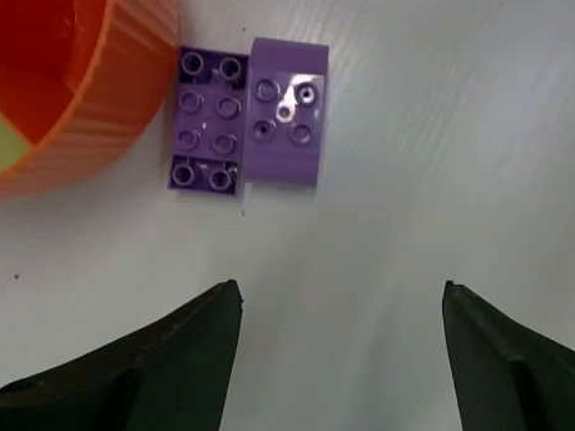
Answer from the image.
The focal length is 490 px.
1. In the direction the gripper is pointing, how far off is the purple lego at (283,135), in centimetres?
about 7.8 centimetres
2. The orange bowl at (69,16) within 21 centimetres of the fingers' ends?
yes
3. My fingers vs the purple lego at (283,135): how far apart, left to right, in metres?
left: 0.024 metres
